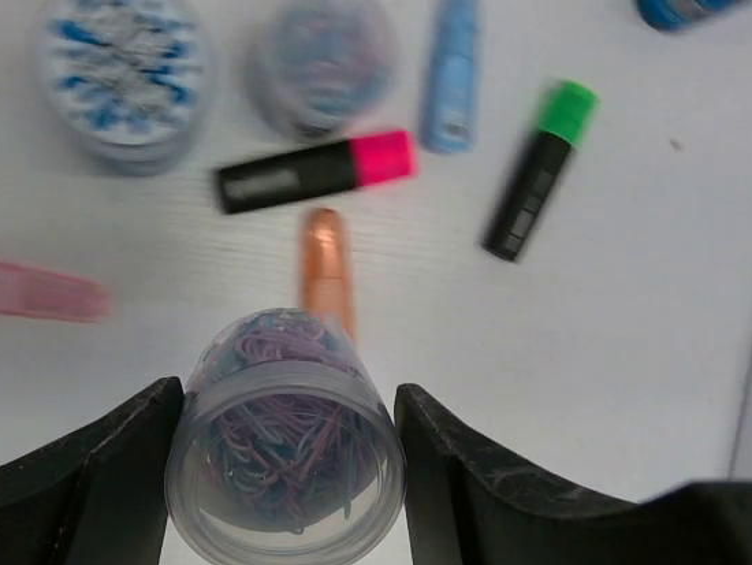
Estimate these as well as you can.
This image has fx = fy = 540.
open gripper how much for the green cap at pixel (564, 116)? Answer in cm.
roughly 2.6 cm
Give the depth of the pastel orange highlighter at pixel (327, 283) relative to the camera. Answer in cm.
Close to 29.1 cm.
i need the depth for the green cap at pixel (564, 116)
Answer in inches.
12.1 in from the camera.
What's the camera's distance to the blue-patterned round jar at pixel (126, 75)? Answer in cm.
Estimated at 19.7 cm.
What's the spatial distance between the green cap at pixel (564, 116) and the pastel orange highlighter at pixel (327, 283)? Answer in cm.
Around 17.0 cm, point to point.
